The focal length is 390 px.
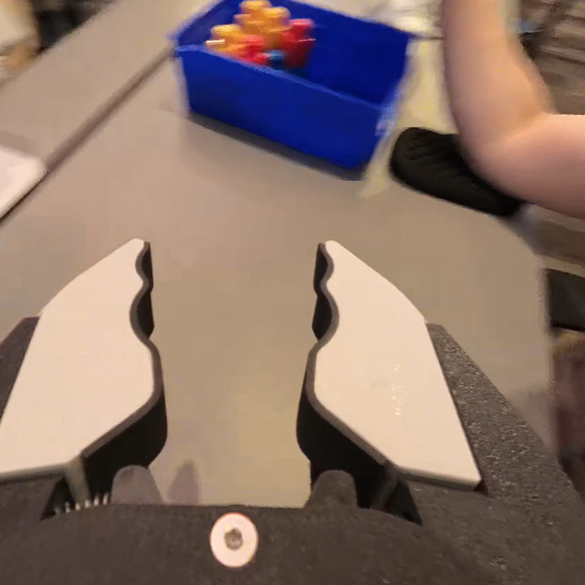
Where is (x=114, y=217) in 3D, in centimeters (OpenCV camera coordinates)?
(-20.6, -8.8, 41.5)

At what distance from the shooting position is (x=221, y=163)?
493 millimetres

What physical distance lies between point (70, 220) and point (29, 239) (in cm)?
4.7

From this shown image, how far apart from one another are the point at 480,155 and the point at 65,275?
51.3cm

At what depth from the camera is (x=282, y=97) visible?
1.532 feet

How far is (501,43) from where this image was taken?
0.474 metres

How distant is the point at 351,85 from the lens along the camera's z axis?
0.617 metres

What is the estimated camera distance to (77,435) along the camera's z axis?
6.3 cm

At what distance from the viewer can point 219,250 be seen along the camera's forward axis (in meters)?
0.423

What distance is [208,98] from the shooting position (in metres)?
0.507

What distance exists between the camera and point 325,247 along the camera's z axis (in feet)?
0.409

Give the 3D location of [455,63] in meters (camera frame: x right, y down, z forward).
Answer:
(0.193, -0.282, 0.489)

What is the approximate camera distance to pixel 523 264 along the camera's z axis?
50.1cm

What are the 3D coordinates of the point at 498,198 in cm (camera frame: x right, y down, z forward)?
(25.4, -12.4, 52.8)

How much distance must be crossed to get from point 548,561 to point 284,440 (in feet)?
0.964
